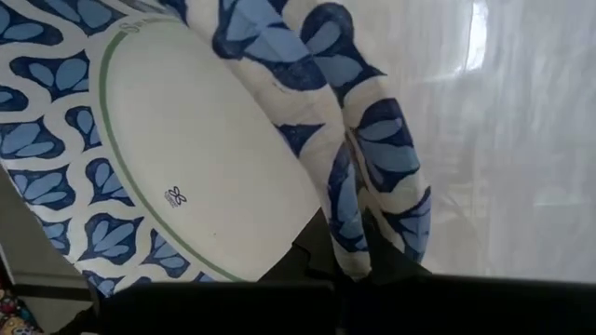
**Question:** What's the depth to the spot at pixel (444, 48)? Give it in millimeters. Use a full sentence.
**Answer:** Relative to the camera, the spot at pixel (444, 48) sits at a depth of 107 millimeters.

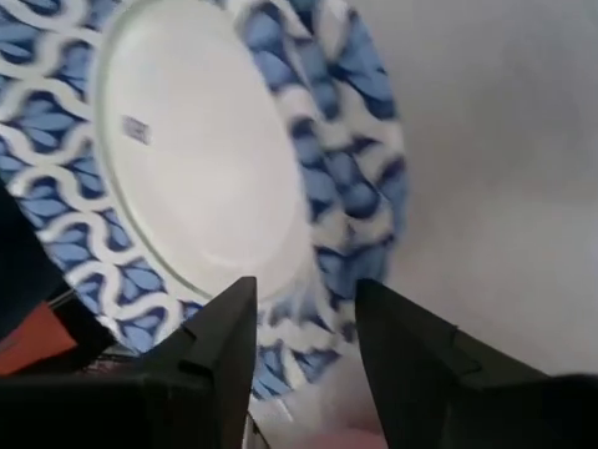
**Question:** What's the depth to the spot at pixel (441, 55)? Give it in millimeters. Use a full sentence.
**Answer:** Relative to the camera, the spot at pixel (441, 55) sits at a depth of 103 millimeters.

